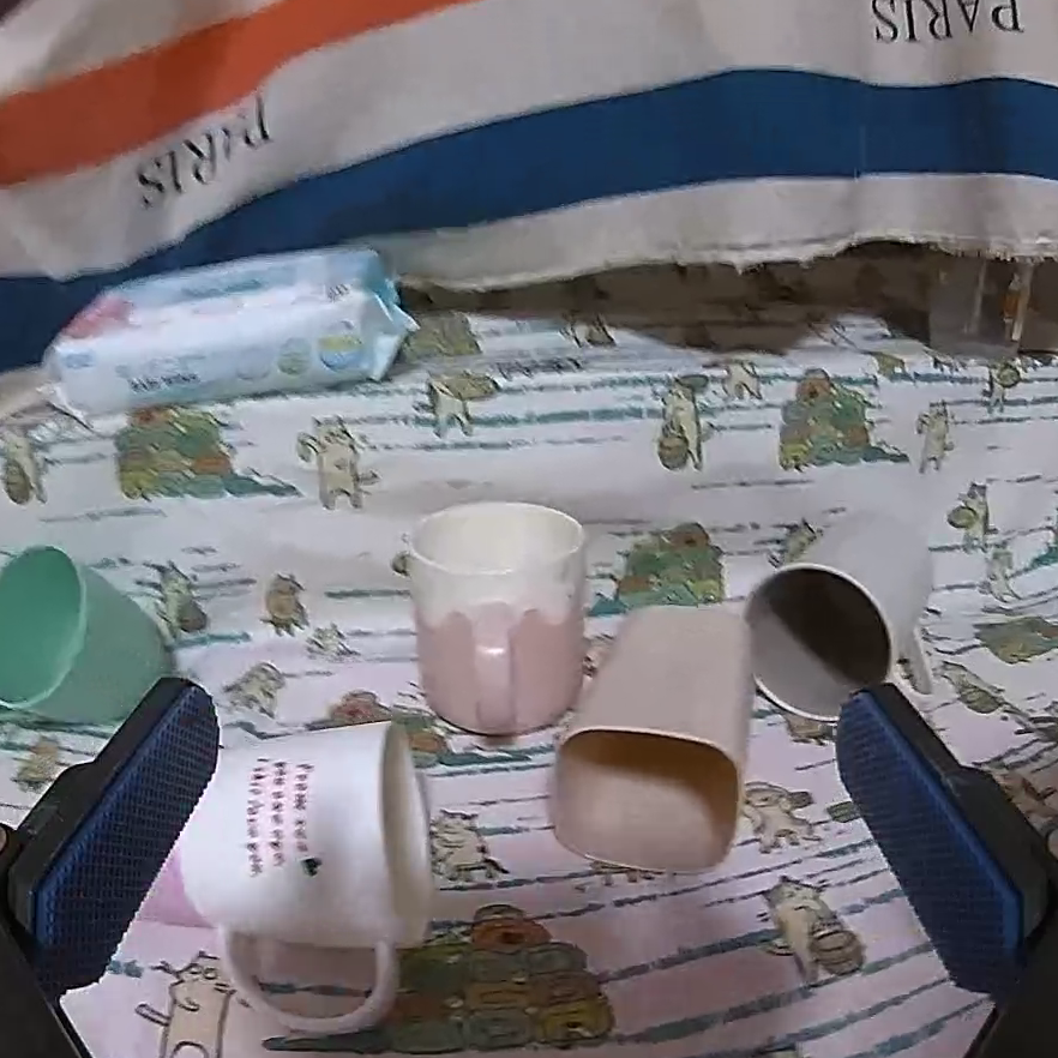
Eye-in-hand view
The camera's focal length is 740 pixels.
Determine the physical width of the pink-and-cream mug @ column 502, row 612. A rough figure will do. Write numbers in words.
eight centimetres
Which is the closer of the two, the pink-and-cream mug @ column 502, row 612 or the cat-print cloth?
the cat-print cloth
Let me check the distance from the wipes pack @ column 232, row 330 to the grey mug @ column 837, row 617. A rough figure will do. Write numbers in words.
thirty-eight centimetres
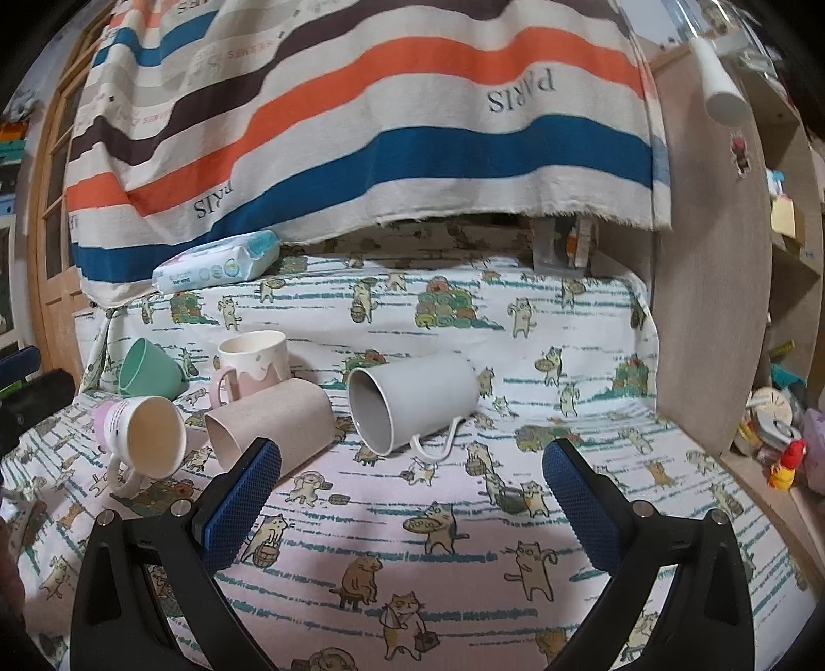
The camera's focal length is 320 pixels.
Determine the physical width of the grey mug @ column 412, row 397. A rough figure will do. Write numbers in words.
thirteen centimetres
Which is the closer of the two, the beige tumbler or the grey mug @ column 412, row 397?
the beige tumbler
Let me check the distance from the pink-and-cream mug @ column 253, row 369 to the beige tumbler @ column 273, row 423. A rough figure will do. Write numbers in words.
nine centimetres
